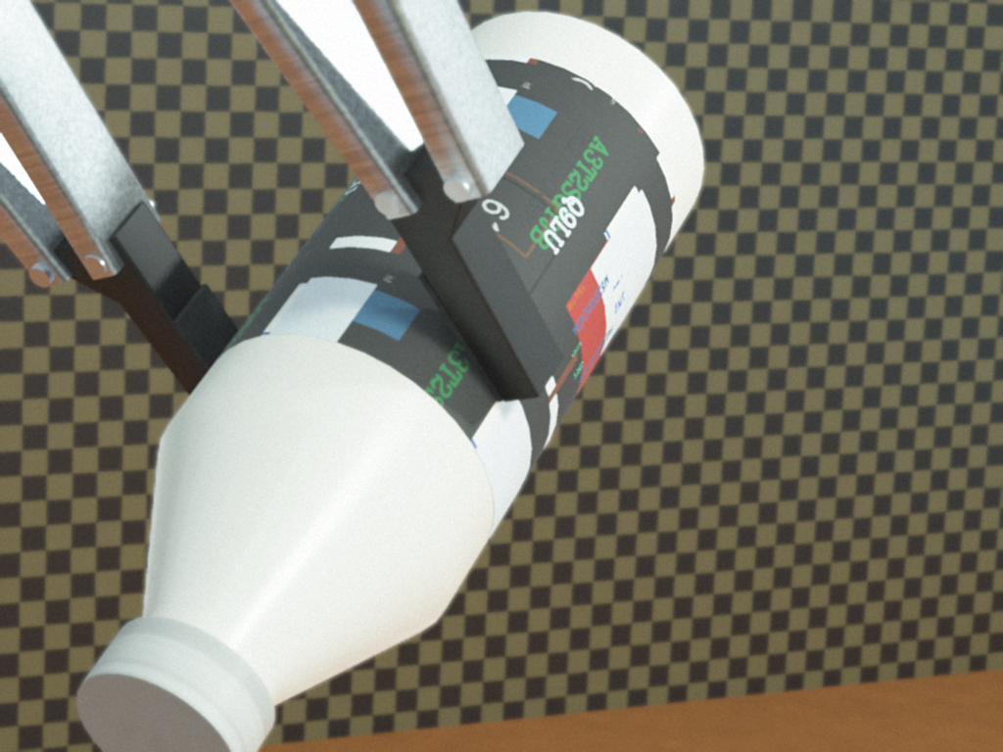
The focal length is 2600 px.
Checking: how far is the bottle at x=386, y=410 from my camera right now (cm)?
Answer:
44.1
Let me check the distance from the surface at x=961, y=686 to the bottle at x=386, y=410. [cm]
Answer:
352.4
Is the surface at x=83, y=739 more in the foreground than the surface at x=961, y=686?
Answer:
yes
